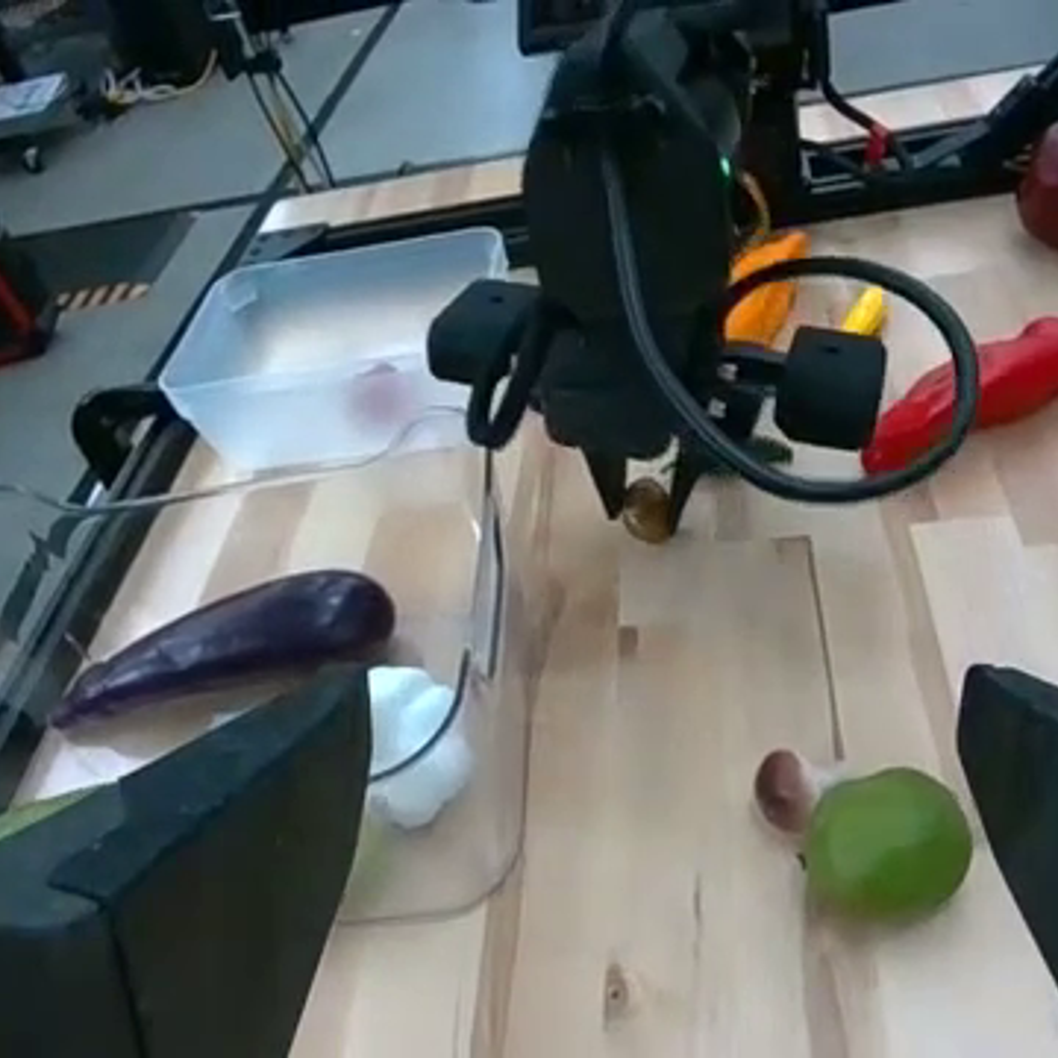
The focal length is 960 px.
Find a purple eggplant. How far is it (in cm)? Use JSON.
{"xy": [312, 618], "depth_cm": 40.9}
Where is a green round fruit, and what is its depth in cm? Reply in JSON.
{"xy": [886, 836], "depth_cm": 29.0}
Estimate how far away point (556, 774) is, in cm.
37.3
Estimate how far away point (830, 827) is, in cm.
29.8
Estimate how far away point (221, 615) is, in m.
0.418
